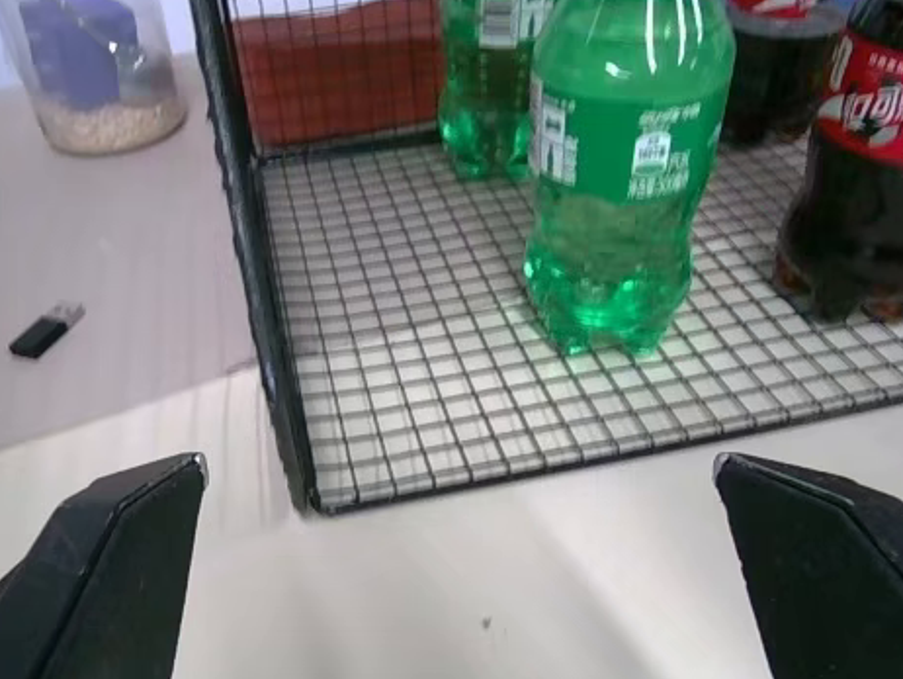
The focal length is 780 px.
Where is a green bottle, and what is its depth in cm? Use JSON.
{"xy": [628, 157], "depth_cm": 23.5}
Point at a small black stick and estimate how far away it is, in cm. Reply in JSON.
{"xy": [47, 329], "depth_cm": 31.7}
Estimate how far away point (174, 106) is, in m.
0.454
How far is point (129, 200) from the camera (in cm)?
39.8
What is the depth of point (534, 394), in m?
0.267
